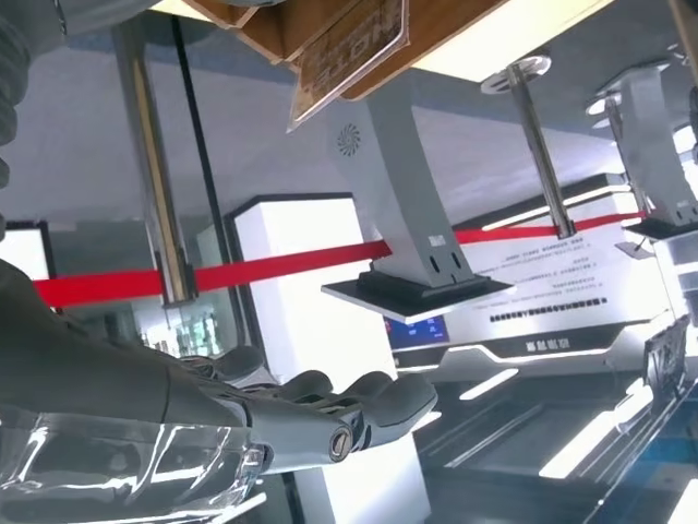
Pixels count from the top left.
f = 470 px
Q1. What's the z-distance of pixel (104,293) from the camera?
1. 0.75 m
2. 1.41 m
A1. 1. 0.75 m

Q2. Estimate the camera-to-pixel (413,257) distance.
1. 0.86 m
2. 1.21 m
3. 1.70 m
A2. 2. 1.21 m

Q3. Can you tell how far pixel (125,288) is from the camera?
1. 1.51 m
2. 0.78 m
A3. 2. 0.78 m

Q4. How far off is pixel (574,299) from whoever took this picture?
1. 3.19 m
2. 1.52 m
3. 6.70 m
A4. 3. 6.70 m

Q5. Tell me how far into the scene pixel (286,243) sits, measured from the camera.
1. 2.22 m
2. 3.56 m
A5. 2. 3.56 m

